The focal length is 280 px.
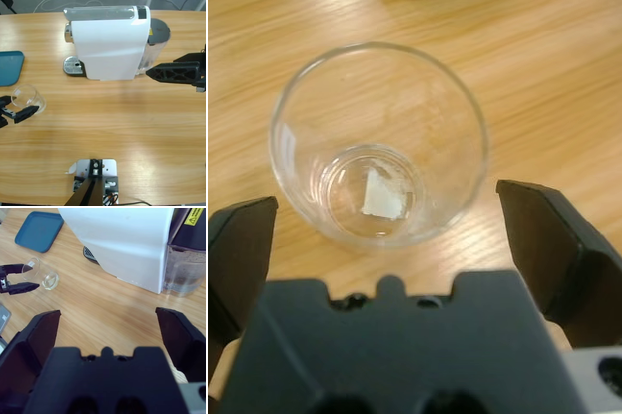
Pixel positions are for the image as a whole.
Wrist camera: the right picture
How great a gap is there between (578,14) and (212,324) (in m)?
0.303

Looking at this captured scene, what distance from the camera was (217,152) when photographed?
158 millimetres

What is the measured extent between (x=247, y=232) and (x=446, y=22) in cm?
19.9

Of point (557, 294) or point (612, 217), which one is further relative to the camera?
point (612, 217)

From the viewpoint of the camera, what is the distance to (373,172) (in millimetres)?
175

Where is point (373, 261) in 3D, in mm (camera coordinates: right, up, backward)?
(-24, -32, -165)

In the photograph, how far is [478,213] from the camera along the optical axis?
18.5 cm

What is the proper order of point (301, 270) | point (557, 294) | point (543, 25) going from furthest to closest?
1. point (543, 25)
2. point (301, 270)
3. point (557, 294)

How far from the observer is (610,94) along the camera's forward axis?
0.742 ft

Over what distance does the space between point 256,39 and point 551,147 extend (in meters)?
0.207

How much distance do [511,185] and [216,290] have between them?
103 mm

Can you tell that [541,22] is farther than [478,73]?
Yes

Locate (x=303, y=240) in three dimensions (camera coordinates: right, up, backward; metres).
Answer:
(-0.064, -0.019, -0.158)

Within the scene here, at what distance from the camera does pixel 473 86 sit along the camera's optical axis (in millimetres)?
203

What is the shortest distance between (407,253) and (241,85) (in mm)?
146

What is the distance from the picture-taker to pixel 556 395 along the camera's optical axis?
42mm

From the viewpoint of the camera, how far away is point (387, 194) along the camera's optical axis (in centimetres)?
17.3

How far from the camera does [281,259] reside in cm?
15.4

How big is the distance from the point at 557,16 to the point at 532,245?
0.713 ft

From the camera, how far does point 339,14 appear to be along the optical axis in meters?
0.194

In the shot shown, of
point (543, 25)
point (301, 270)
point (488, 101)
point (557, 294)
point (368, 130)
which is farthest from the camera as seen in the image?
point (543, 25)

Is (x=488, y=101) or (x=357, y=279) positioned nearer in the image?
(x=357, y=279)

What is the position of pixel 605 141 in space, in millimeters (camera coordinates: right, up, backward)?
(132, 45, -216)
